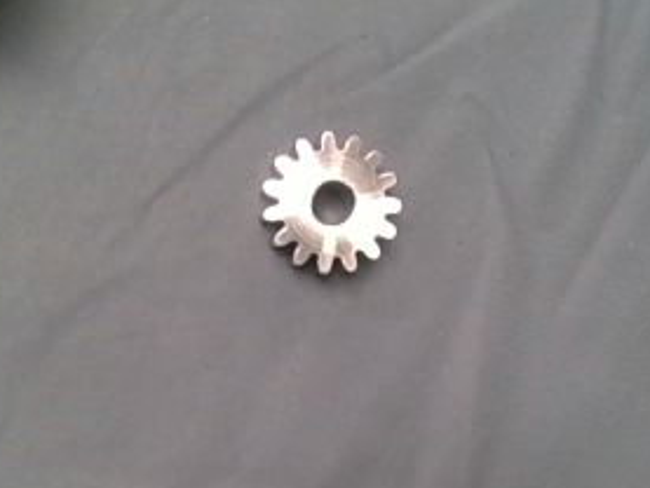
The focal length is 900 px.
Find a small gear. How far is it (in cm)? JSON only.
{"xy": [336, 174], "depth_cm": 32.5}
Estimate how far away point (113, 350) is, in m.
0.350
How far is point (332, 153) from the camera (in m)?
0.324
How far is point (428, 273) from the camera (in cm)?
36.1
